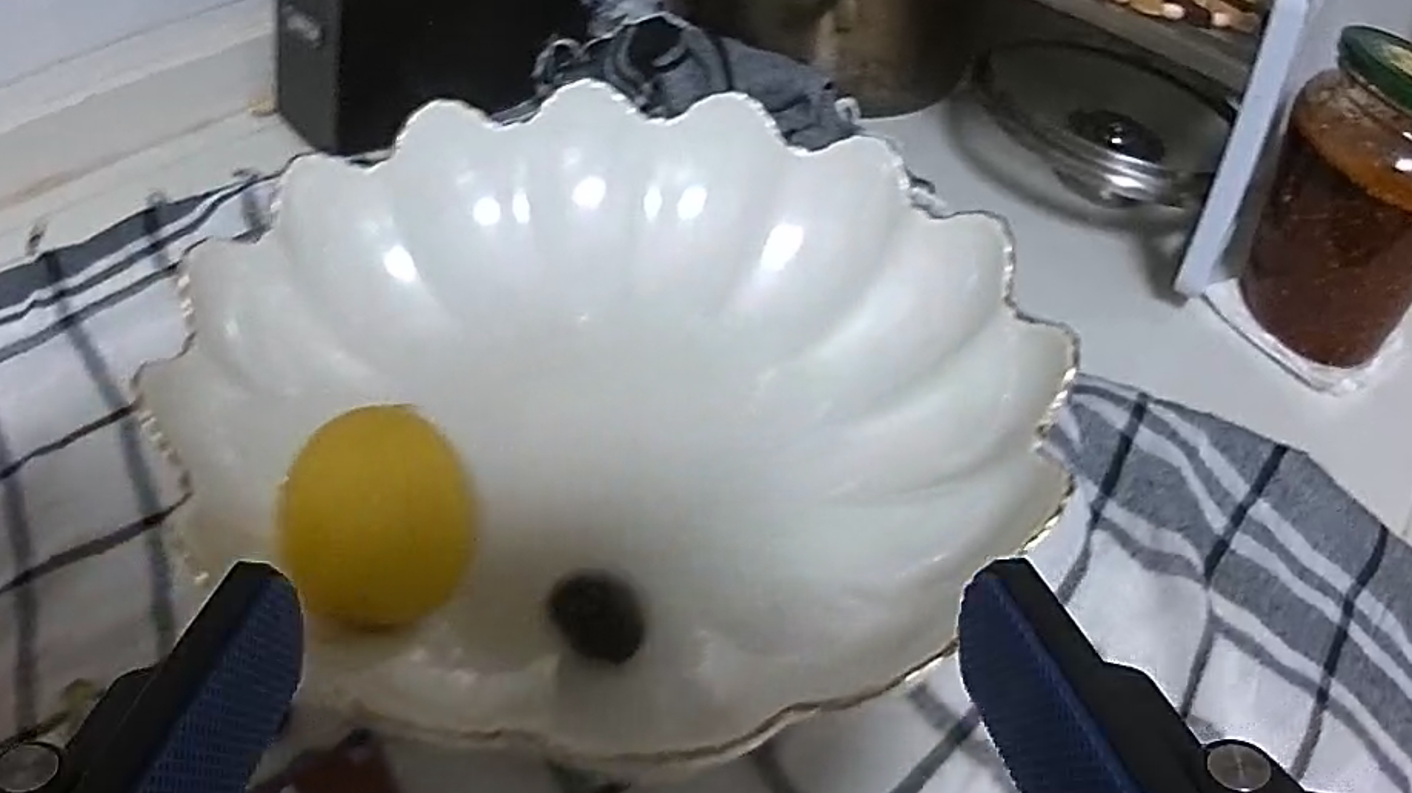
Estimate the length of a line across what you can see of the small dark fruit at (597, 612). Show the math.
Actual size ~ 2.9 cm
Opposite edges: (570, 575), (630, 659)
Apparent size = sqrt((630 - 570)**2 + (659 - 575)**2) = 103 px
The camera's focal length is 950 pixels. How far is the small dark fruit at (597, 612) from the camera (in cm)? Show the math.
Depth = focal length * actual size / apparent size = 950 * 2.9 / 103 = 26.7 cm
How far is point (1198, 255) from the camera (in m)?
0.367
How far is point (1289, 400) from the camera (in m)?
0.354
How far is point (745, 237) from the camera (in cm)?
37.8
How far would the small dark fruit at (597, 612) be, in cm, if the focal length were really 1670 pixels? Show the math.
Depth = focal length * actual size / apparent size = 1670 * 2.9 / 103 = 47.0 cm
